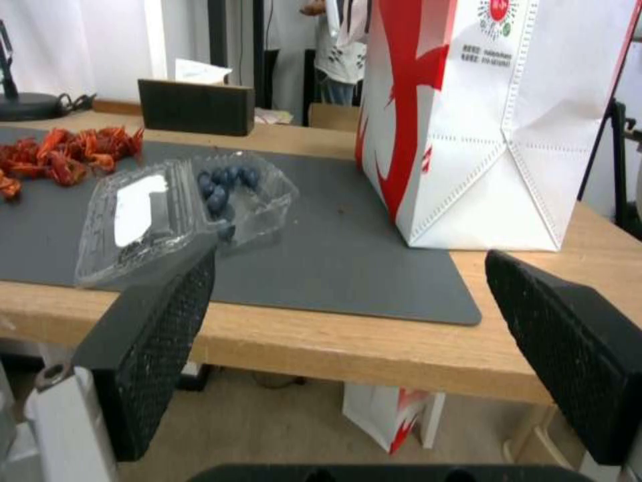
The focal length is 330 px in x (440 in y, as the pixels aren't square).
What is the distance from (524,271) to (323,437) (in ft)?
3.644

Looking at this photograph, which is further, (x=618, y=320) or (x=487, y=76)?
(x=487, y=76)

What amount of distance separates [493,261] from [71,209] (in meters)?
0.449

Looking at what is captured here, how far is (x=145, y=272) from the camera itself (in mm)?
293

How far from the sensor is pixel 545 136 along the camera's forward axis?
35.0cm

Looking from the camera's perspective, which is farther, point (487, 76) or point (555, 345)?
point (487, 76)

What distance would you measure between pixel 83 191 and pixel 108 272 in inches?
8.14

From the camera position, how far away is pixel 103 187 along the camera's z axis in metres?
0.398

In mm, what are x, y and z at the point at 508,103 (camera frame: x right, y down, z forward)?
(195, -111, 334)

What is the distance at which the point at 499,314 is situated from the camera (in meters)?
0.292

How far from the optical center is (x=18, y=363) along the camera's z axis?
117.4cm

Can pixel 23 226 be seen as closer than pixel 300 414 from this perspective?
Yes

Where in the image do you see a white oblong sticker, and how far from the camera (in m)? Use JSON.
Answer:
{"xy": [138, 205], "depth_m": 0.337}

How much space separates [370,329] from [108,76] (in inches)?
34.22

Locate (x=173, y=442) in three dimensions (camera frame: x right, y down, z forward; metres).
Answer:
(-0.481, 0.479, 1.042)

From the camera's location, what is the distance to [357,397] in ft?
3.632

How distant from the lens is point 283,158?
0.612 meters

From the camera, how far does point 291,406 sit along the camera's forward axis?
1.174 m
